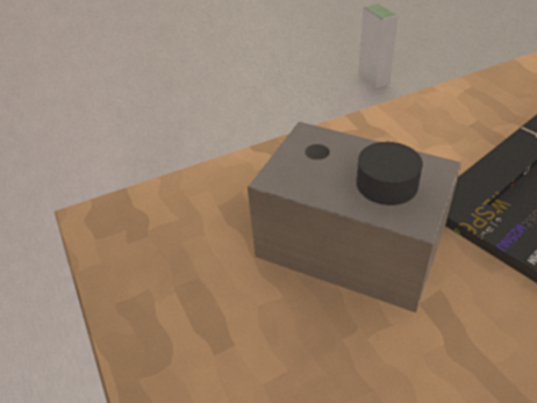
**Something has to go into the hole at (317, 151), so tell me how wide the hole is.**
16 millimetres

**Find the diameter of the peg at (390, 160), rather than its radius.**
36 millimetres

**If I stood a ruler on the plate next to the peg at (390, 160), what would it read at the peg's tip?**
17 millimetres

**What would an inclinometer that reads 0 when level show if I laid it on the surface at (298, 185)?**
0°

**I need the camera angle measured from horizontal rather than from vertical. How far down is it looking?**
44°

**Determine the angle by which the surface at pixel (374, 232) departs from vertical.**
1°

